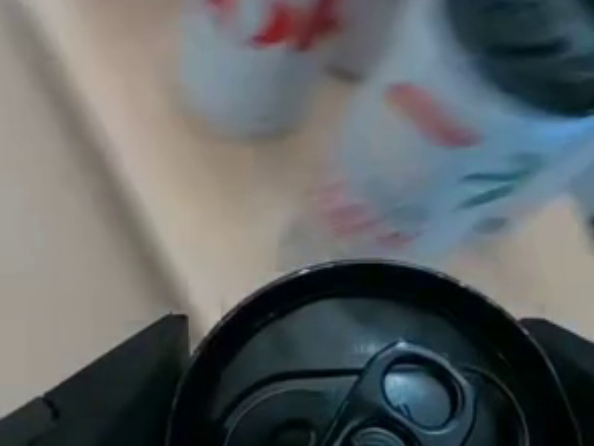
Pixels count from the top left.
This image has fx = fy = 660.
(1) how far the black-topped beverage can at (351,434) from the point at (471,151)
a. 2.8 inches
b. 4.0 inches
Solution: b.
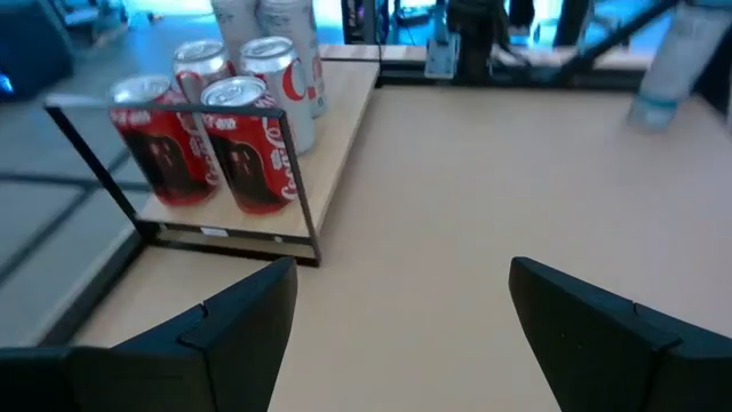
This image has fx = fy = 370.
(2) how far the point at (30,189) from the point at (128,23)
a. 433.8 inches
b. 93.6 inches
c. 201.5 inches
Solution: b.
